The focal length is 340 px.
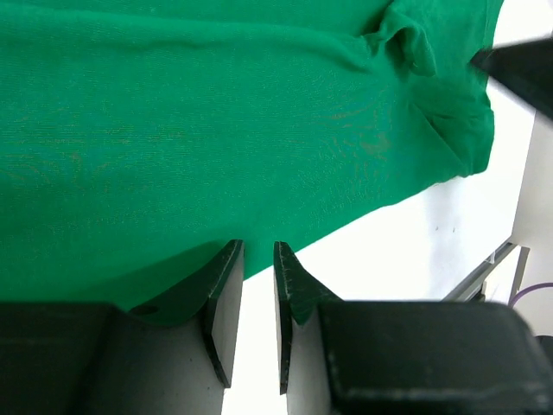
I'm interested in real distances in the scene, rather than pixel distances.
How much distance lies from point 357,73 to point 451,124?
14.0 cm

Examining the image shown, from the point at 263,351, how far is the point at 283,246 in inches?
3.93

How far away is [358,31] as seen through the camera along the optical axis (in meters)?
0.20

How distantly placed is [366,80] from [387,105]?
0.03 meters

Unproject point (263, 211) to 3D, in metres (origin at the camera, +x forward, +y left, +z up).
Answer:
(0.176, 0.003, 0.000)

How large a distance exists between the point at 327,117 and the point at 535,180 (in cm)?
58.4

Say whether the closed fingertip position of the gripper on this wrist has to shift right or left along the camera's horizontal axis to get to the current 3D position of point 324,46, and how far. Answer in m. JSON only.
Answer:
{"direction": "right", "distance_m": 0.034}

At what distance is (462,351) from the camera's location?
0.103 feet

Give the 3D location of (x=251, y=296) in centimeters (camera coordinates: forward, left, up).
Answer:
(18.5, 1.0, -4.7)

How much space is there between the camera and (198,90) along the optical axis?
138mm

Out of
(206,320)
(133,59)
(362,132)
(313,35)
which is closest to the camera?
(206,320)

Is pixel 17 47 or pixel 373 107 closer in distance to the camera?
pixel 17 47

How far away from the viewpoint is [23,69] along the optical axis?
0.10m

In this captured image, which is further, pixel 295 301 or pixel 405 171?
pixel 405 171

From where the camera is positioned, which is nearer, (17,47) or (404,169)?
(17,47)

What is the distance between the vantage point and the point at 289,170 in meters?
0.18

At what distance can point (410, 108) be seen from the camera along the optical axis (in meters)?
0.26

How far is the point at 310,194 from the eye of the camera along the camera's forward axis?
0.649 ft

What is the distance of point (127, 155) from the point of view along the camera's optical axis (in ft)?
0.41

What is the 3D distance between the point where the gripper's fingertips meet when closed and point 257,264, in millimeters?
33

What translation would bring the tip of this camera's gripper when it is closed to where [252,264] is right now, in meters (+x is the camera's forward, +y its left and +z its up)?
(0.029, 0.004, -0.011)

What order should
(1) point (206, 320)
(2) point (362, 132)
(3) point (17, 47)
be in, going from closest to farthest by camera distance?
1. (1) point (206, 320)
2. (3) point (17, 47)
3. (2) point (362, 132)

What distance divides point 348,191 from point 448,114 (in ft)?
0.47

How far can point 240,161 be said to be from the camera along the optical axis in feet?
0.53

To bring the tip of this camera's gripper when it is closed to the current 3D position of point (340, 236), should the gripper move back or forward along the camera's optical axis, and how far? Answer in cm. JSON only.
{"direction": "forward", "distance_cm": 8.1}

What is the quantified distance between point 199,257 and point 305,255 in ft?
0.25

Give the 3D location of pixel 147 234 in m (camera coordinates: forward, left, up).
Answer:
(0.136, 0.049, -0.010)
